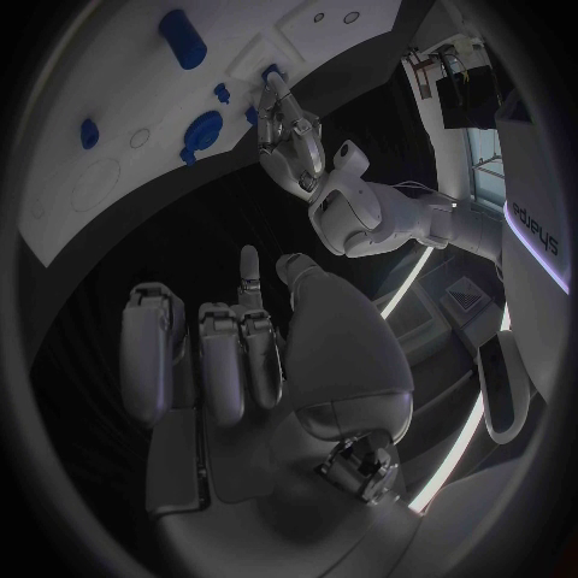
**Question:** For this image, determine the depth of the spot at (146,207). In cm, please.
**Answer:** around 23.7cm

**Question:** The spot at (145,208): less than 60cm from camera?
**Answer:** yes

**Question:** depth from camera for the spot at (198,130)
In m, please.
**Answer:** around 0.160m

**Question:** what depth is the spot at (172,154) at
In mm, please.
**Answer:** around 178mm

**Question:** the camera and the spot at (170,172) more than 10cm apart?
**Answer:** yes

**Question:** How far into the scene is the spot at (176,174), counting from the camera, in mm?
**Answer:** around 240mm

